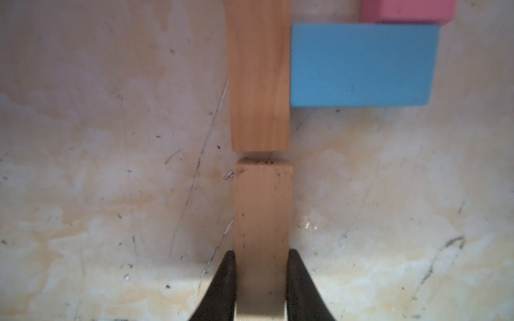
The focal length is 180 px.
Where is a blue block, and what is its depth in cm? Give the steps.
Pixel: (357, 65)
Edge pixels: (291, 65), (434, 66)
Apparent span = √((434 - 291)² + (66 - 65)²) = 143 px
Actual span ≈ 5.7 cm
Distance = focal length × actual span / apparent span = 180 × 5.7 / 143 = 7.2 cm
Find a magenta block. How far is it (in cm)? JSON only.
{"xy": [389, 11], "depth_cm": 6.6}
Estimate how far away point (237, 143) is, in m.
0.075
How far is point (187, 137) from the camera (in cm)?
8.6
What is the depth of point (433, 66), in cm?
7.1
